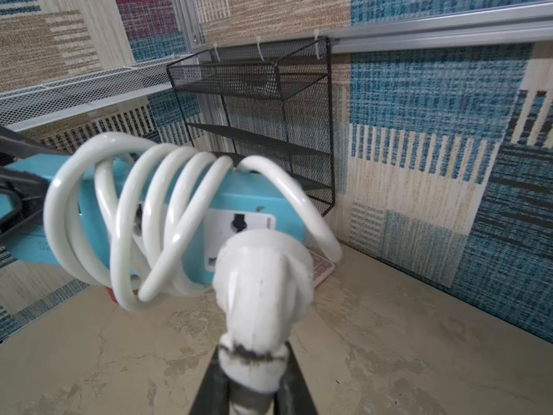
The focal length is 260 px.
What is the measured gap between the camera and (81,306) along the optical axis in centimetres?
54.3

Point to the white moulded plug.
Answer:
[261,279]

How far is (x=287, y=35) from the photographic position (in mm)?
465

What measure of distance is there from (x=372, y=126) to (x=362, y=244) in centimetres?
24.2

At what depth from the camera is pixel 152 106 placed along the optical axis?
2.133 feet

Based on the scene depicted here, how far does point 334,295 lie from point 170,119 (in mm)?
576

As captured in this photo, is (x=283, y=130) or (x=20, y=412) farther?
(x=283, y=130)

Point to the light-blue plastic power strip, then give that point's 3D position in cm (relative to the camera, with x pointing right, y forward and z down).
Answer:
[245, 194], at (-1.6, 13.1, -0.6)

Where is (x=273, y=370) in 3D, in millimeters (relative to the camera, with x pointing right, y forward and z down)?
(-1, 70, 40)

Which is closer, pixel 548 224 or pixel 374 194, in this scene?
pixel 548 224

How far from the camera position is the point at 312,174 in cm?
58.7

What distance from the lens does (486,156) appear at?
1.291 feet

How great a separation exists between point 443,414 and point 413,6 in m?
0.49

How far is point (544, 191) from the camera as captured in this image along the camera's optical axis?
369 millimetres

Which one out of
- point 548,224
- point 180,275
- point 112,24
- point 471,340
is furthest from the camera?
point 112,24

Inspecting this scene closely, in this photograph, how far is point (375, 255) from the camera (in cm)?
59.5

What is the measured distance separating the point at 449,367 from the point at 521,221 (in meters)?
0.21

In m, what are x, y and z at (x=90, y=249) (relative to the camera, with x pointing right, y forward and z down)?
(-0.089, 0.117, 0.019)

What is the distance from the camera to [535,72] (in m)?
0.33
